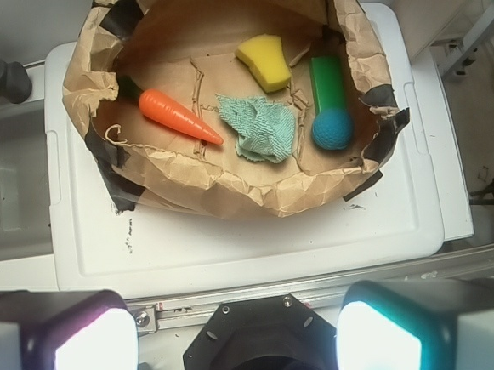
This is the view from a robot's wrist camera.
which direction does the blue ball near column 333, row 128 have to move sideways to be centered in the pic?
A) right
B) left
B
Vertical direction only, in the image: which way is the white lid near column 224, row 242 from the yellow sponge wedge near column 265, row 61, up or down?
A) up
B) down
B
Relative position in the image: is the orange carrot near column 178, row 115 right or left of the yellow sponge wedge near column 265, row 61?
A) left
B) right
A
If the robot picked up the white lid near column 224, row 242 and carried it over to the blue cloth near column 262, row 128, would it move up or down in the image?
A) up
B) down
A
To place the orange carrot near column 178, row 115 at the blue cloth near column 262, row 128, which direction across the image would it travel, left or right?
A) right
B) left
A
